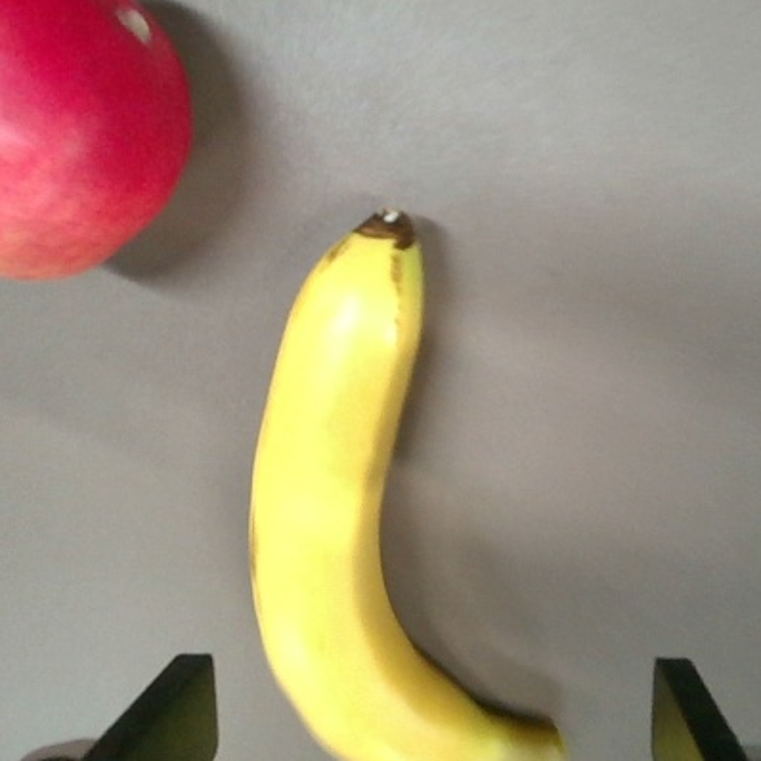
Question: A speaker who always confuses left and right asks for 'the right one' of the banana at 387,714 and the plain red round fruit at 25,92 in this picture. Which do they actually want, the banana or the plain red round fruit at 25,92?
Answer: the plain red round fruit

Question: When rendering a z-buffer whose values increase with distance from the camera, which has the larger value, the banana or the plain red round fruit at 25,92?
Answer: the banana

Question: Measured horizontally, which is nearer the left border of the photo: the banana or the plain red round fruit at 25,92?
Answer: the plain red round fruit

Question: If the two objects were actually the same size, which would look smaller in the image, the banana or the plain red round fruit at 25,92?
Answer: the banana

